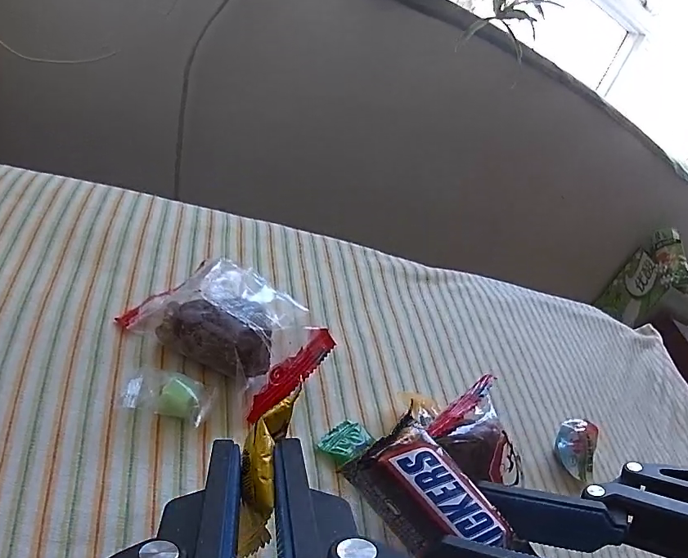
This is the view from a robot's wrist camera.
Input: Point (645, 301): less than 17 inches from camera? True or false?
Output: false
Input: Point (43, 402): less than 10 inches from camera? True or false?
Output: true
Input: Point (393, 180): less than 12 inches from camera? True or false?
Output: false
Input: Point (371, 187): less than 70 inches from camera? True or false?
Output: true
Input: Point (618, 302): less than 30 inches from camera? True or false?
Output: false
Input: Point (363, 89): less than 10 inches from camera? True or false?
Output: false
